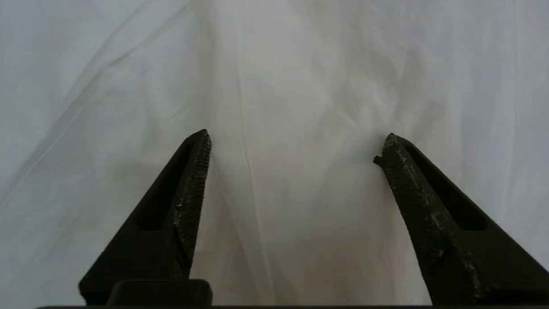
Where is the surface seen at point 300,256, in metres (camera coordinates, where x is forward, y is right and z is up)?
(0.133, 0.012, -0.047)

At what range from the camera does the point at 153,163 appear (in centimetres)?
14.3

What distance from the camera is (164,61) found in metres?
0.14

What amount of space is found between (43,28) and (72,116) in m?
0.05

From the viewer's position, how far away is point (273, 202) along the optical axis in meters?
0.13

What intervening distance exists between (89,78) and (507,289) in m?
0.17

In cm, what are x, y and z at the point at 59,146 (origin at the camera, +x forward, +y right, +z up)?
(13.7, -10.3, 0.4)

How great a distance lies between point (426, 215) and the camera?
0.09 metres

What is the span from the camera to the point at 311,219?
13.2cm

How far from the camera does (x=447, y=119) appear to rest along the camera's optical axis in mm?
140

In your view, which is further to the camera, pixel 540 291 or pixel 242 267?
pixel 242 267

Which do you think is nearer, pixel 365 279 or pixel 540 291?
pixel 540 291

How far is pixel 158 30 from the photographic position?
5.64 inches

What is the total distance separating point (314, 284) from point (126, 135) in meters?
0.12

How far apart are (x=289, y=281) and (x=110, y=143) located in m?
0.11

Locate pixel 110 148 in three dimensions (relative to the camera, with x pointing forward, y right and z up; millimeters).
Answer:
(142, -81, 3)

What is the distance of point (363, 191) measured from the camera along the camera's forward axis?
133 millimetres

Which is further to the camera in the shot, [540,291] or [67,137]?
[67,137]

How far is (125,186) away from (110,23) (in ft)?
0.27

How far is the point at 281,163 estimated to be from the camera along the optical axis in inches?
5.12

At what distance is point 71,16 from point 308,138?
0.14 meters
